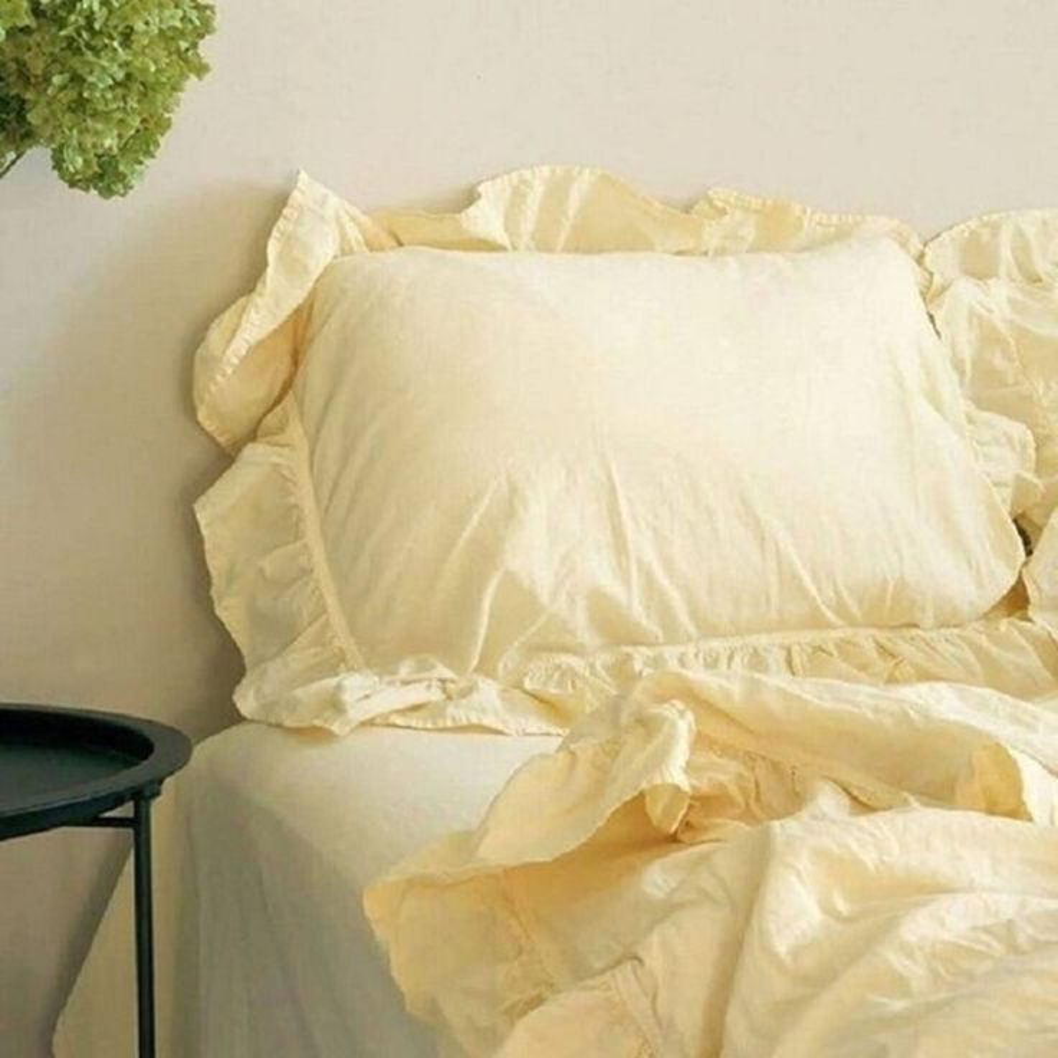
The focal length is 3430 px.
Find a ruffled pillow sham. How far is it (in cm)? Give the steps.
Position in the image: (604, 462)
Edge pixels: (201, 502), (1024, 433)
Span in pixels = √((1024 − 201)² + (502 − 433)²) = 826 px
Real span ≈ 72.0 cm
Depth = focal length × real span ÷ span in pixels = 3430 × 72.0 ÷ 826 = 299.0 cm
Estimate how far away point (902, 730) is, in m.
2.45
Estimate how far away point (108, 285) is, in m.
3.07
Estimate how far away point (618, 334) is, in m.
3.00
